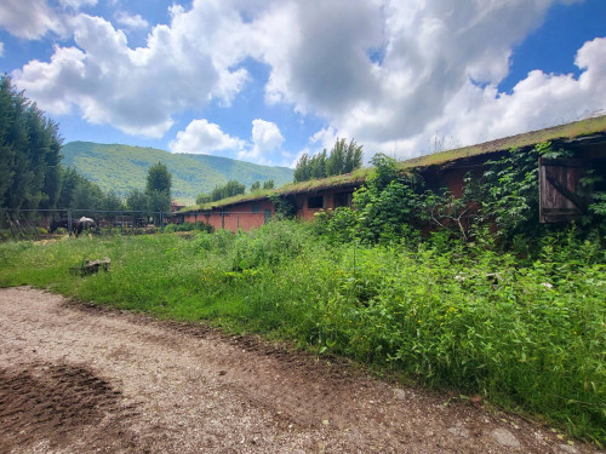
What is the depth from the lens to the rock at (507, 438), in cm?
189.4
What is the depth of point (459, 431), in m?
1.954
